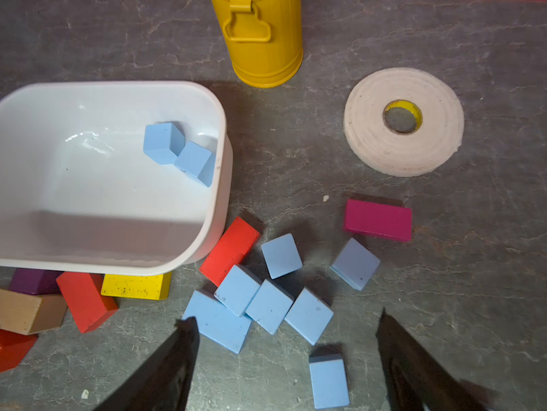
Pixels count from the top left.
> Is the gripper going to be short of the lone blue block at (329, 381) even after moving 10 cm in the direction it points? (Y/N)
N
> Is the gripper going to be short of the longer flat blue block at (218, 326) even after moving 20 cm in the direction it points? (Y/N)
N
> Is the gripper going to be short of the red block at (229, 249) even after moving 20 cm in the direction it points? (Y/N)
N
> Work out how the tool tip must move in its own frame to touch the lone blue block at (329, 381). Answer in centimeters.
right: 3.5 cm, then down: 11.8 cm, then forward: 4.5 cm
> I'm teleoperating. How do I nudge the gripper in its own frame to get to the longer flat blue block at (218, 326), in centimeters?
left: 6.0 cm, then down: 9.7 cm, then forward: 7.5 cm
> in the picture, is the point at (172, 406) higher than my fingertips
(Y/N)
N
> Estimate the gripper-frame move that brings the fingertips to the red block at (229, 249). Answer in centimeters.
left: 5.5 cm, then down: 5.0 cm, then forward: 11.7 cm
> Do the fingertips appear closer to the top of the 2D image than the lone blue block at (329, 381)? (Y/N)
Y
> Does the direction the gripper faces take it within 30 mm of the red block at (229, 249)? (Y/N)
N
